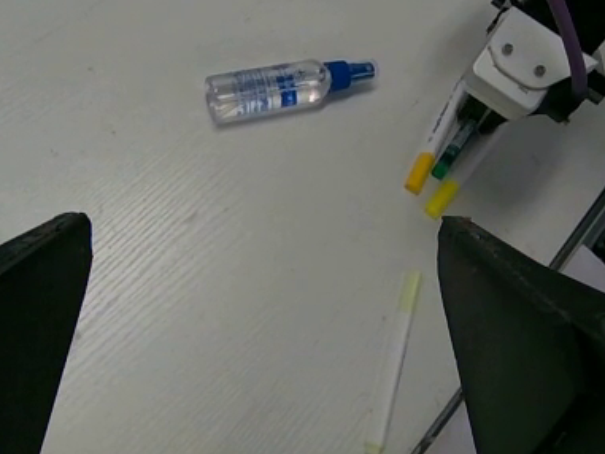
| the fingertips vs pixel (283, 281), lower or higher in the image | higher |
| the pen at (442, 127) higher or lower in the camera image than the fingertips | higher |
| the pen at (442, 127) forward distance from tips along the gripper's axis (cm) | 24.5 |
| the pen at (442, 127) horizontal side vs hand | right |
